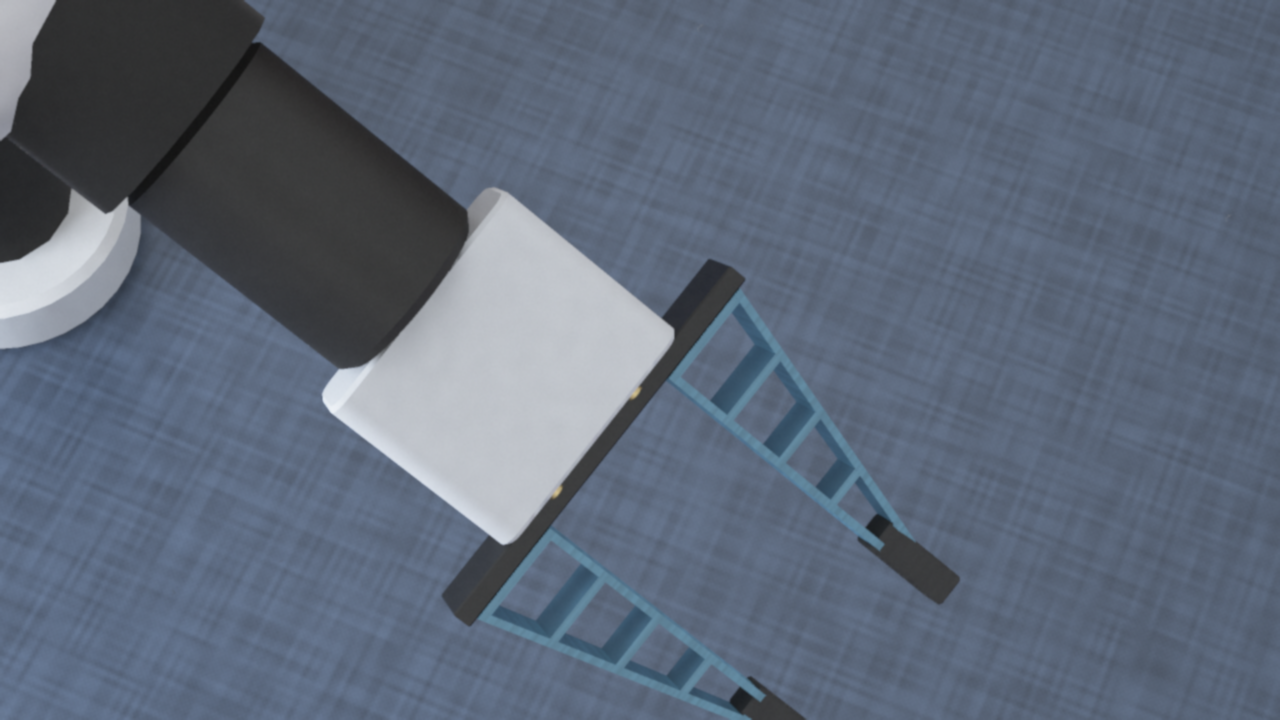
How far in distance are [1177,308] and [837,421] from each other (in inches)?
6.14

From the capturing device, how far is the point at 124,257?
1.056 meters

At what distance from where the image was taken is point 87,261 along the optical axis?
103.3cm

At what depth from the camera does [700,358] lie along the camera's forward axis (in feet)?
3.446

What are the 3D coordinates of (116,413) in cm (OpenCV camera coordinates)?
(-22.0, 2.2, 104.1)

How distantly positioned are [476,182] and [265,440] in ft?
0.491

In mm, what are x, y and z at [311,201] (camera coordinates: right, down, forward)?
(-83, -40, 627)

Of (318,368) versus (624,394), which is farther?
(318,368)

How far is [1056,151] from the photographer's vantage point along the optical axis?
1.094 meters

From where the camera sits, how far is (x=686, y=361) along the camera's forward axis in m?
0.672

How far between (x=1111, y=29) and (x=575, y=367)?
537 mm

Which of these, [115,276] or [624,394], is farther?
[115,276]

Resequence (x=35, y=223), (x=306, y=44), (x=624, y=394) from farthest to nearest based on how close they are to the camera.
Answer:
(x=306, y=44) → (x=35, y=223) → (x=624, y=394)

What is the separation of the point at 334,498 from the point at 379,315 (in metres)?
0.398

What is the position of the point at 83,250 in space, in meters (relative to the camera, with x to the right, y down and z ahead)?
(-0.232, -0.046, 1.035)

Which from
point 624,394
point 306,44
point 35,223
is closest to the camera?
point 624,394

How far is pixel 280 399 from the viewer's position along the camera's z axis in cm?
104.3

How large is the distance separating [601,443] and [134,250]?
1.486ft

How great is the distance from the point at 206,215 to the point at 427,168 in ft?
1.535

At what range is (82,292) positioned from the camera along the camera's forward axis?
1.038 m

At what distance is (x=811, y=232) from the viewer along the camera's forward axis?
107.7cm

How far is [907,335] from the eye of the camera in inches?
41.52
